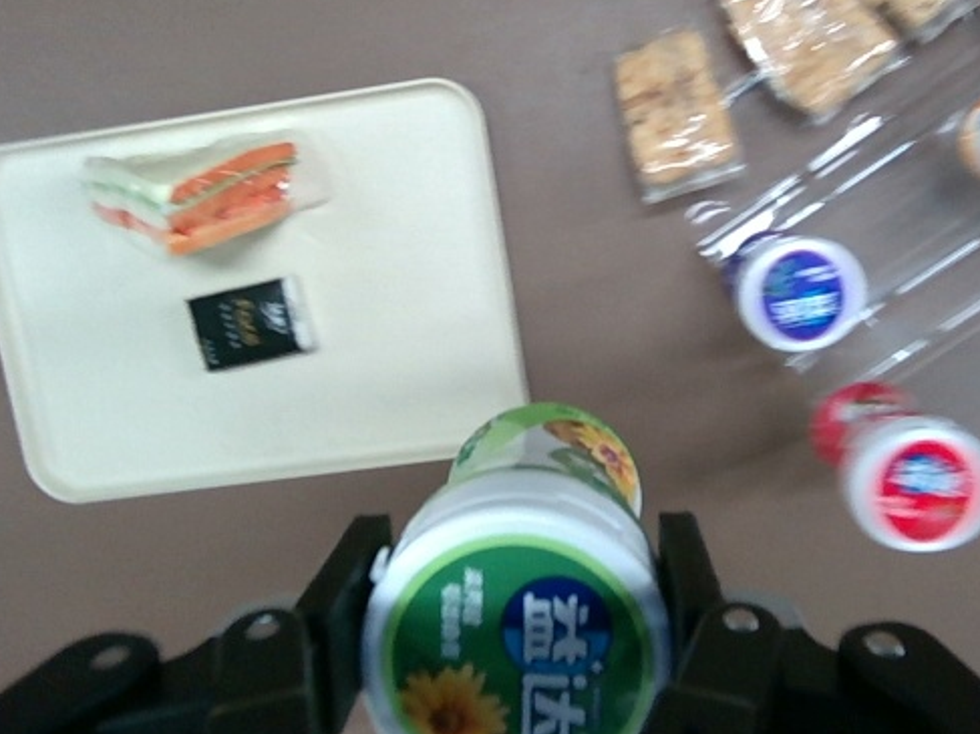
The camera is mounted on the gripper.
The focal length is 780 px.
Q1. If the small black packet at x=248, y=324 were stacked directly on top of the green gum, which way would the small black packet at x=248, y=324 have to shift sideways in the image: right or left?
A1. right

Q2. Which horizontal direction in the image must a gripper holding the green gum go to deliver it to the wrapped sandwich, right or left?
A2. left

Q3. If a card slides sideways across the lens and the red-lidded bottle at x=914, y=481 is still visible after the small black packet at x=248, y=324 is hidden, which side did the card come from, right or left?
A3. left

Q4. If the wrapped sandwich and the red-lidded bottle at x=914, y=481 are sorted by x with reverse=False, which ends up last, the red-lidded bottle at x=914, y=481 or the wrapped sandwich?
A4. the red-lidded bottle

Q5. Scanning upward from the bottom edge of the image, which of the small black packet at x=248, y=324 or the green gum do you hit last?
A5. the small black packet

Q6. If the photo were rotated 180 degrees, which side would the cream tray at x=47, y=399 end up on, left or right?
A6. right

